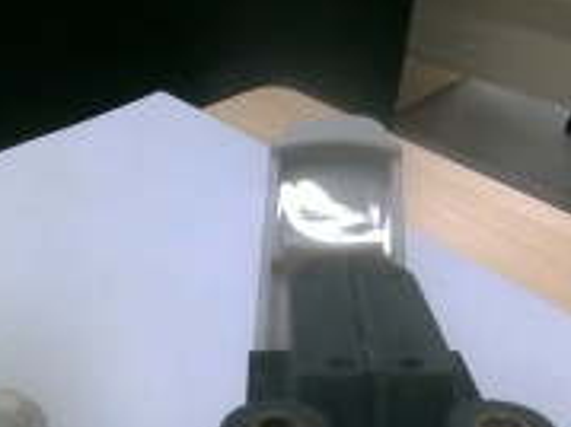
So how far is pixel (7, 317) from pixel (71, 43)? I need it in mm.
549 millimeters.

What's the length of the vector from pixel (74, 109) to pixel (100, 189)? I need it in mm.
470 millimeters.

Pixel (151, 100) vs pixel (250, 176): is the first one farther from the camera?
Yes.

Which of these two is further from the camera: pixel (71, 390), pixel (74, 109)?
Pixel (74, 109).

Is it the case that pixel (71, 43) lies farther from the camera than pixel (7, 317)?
Yes.

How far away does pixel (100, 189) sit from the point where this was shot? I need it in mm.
387 millimeters.

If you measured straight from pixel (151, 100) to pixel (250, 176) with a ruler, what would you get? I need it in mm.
126 millimeters.

